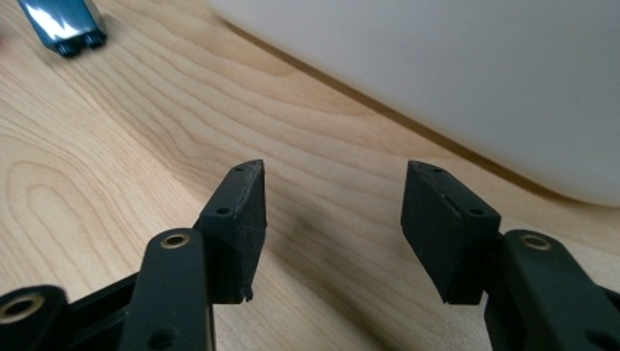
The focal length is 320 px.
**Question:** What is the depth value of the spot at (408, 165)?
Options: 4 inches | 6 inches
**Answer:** 4 inches

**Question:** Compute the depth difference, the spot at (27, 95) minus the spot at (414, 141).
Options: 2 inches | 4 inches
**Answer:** 2 inches

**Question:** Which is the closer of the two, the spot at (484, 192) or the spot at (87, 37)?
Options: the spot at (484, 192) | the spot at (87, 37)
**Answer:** the spot at (484, 192)

